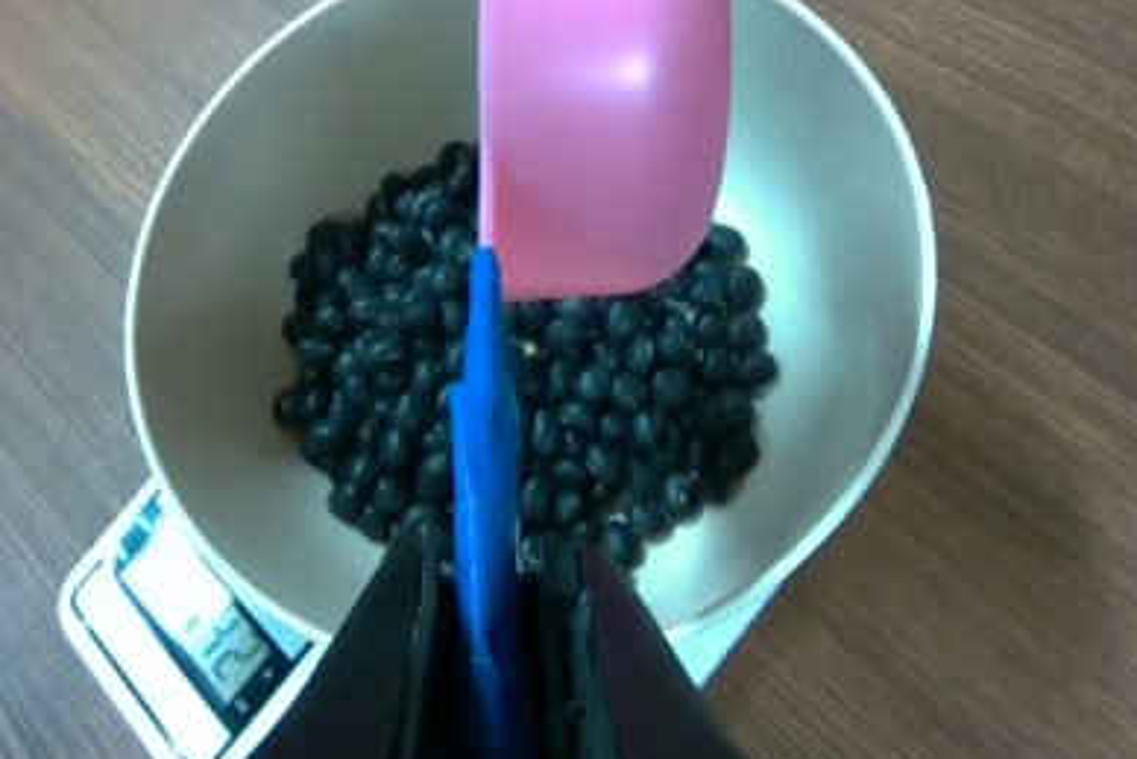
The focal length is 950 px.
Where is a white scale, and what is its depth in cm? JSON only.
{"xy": [200, 666], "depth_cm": 25.4}
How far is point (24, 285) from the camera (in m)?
0.347
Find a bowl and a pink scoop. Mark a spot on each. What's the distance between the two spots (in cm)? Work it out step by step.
Bowl: pixel (344, 106), depth ≈ 25.2 cm
Pink scoop: pixel (605, 42), depth ≈ 12.7 cm
Gap in the image plane ≈ 5.7 cm
Depth gap = 25.2 − 12.7 = 12.5 cm
Distance = √(gap in the image plane² + depth gap²) = √(5.7² + 12.5²) = 13.7 cm
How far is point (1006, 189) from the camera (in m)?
0.283
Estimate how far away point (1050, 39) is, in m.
0.302
